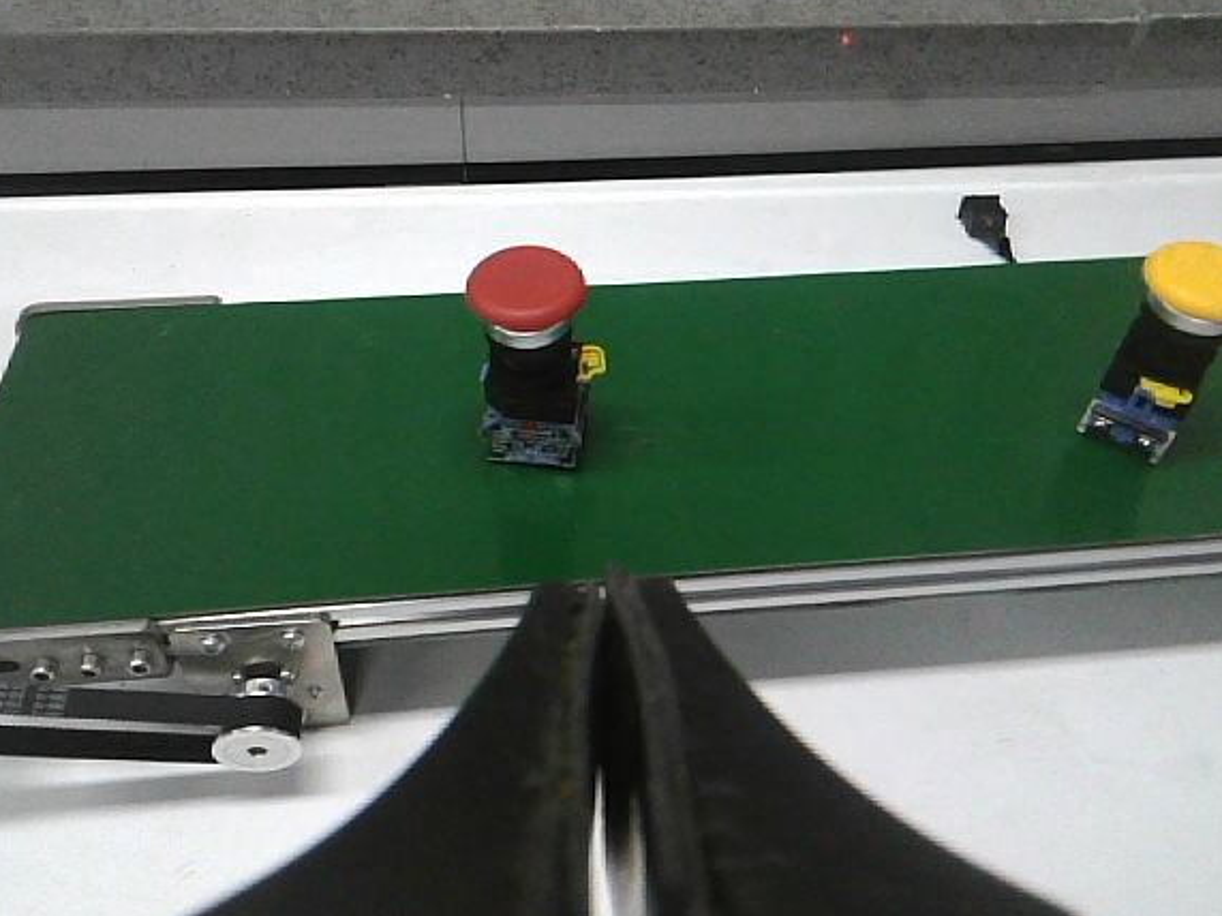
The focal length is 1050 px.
Compared to 70 millimetres, is the round red mushroom-head button near (525,285) wider? Answer yes or no.
No.

How far is the round red mushroom-head button near (525,285) from me, looking through this camera?
328 millimetres.

